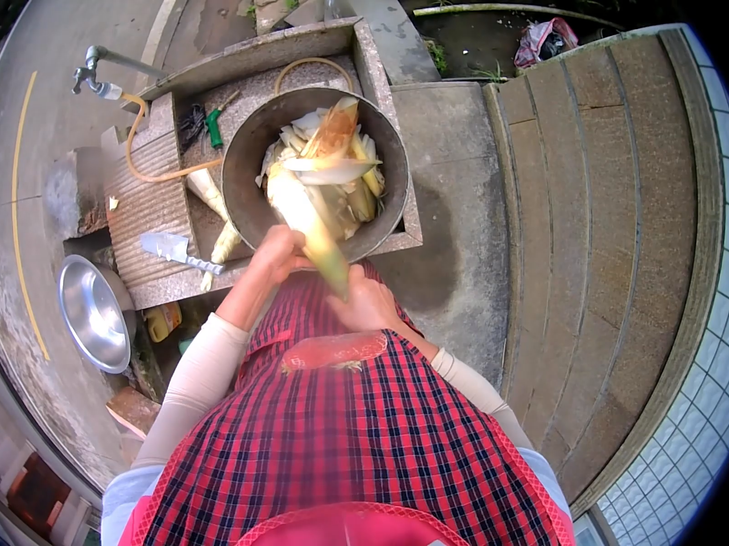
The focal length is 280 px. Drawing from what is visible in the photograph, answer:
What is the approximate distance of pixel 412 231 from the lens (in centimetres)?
64.1

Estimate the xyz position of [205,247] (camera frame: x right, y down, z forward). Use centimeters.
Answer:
(-48.9, -8.1, 76.9)

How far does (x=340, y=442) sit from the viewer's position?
18.5 cm

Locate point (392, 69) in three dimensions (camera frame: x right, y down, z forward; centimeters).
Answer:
(16.8, -102.1, 114.1)

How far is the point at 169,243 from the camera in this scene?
1.833ft

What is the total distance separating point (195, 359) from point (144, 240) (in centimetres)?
47.8

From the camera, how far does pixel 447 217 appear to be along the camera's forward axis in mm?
1254

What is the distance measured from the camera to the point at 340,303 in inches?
15.55

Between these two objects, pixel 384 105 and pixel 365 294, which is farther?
pixel 384 105

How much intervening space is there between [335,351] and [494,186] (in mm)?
1229

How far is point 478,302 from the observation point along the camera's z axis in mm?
1398

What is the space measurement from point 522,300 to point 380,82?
1.229 meters

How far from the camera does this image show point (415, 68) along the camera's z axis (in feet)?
3.723

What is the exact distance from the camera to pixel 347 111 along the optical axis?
14.87 inches

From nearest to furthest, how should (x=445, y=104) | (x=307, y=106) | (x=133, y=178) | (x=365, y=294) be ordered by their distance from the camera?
(x=365, y=294) < (x=307, y=106) < (x=133, y=178) < (x=445, y=104)

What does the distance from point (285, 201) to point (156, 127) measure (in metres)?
0.482

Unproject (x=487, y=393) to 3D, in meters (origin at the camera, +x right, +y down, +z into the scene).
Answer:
(0.178, 0.168, 0.344)

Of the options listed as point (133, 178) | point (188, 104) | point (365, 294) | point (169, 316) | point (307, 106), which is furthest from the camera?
point (169, 316)

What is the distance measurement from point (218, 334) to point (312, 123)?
1.388 feet

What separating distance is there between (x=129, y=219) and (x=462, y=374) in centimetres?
81.9

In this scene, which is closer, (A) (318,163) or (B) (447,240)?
(A) (318,163)

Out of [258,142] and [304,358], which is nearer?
[304,358]

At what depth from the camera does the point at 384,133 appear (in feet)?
1.469
